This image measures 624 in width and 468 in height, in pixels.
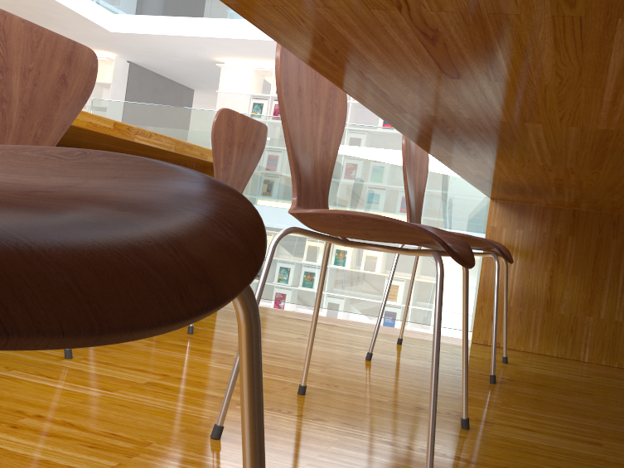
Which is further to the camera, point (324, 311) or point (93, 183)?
point (324, 311)

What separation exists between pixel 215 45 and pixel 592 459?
813 cm

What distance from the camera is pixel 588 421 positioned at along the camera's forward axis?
67.0 inches

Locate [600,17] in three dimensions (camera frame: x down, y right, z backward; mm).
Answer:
(-162, 216, -543)

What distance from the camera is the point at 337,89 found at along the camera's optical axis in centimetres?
154

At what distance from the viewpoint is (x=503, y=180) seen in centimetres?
197

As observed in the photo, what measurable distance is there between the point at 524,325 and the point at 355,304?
26.4 inches

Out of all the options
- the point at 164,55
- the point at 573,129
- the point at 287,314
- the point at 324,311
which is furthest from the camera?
the point at 164,55

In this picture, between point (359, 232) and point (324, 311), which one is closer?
point (359, 232)

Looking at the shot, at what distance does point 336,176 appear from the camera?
9.88 ft

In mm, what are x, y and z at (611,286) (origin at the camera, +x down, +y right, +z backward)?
(190, 1092, -2638)

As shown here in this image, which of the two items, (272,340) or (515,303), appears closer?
(272,340)

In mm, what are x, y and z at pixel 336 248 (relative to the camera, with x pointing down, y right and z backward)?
(61, 102, -3006)

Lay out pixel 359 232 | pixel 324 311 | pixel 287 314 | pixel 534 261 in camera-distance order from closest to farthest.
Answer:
pixel 359 232 → pixel 534 261 → pixel 287 314 → pixel 324 311

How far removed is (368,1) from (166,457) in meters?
0.78

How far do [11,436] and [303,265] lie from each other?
1.97 m

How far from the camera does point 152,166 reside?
0.44 metres

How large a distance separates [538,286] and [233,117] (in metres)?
1.30

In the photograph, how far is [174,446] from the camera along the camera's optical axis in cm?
117

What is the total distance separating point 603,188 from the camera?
1.81 m

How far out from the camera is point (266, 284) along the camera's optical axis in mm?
3081

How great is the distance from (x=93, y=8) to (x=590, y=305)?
24.5 ft

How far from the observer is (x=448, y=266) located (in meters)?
2.89
